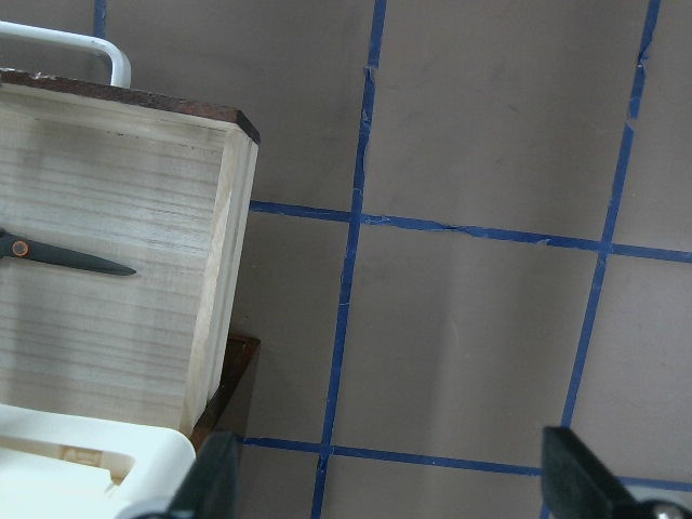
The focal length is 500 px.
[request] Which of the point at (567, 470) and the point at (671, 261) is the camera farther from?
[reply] The point at (671, 261).
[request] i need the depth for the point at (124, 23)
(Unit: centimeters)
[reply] Approx. 43.9 centimeters.
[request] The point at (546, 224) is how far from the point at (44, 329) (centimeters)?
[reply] Approx. 42.4 centimeters.
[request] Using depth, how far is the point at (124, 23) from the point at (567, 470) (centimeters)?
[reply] Approx. 47.8 centimeters.
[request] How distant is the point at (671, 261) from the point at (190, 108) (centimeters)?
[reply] Approx. 44.3 centimeters.
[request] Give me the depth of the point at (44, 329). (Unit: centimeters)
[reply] Approx. 36.2 centimeters.
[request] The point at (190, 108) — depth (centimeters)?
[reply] Approx. 28.9 centimeters.
